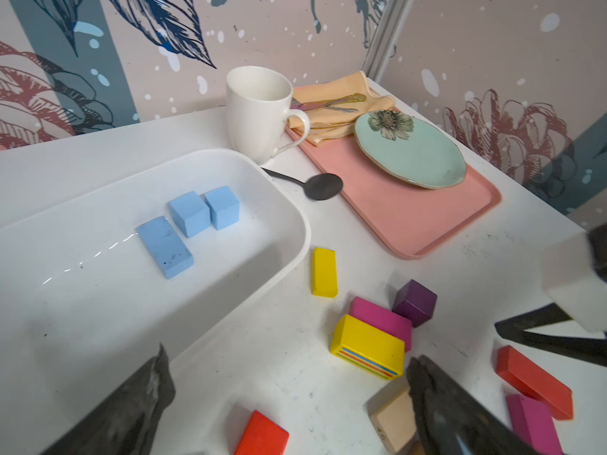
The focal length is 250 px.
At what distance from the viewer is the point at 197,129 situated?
388mm

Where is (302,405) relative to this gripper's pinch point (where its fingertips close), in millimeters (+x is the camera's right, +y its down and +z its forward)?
(5, 90, 120)

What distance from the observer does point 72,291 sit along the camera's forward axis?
0.712 ft

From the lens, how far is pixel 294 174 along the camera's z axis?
379mm

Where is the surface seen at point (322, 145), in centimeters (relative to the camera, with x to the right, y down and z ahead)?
(3.0, -13.1, 43.2)

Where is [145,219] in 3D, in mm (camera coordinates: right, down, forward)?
(-169, -8, 262)

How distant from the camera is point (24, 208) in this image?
0.825ft

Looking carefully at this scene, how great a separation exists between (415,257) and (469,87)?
1.450 feet

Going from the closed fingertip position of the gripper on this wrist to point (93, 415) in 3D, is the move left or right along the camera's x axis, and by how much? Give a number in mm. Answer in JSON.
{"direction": "left", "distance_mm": 48}

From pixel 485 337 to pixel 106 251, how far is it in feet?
1.341

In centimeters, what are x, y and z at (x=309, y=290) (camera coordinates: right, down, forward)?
(0.5, 6.3, 27.8)

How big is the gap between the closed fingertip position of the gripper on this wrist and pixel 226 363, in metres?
0.151

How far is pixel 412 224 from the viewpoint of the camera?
370 millimetres

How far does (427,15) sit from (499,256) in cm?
49.7

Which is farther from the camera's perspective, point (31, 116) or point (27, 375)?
point (31, 116)

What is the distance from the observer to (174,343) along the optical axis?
0.216 meters

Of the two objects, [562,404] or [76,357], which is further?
[562,404]

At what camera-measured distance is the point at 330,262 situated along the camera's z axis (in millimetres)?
290

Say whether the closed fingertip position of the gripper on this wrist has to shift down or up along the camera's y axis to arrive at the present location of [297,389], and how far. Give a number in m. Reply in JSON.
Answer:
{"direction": "down", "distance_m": 0.081}

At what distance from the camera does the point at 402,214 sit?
0.378 m

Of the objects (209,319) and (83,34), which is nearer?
(209,319)

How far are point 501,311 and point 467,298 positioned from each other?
0.134 ft

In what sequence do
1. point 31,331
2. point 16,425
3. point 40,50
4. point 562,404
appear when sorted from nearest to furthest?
point 16,425 < point 31,331 < point 562,404 < point 40,50

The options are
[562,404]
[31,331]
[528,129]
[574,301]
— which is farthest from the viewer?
[528,129]

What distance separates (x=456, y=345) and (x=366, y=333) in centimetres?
11.7

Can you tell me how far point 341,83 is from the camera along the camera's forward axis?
21.63 inches

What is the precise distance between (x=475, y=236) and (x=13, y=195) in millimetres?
585
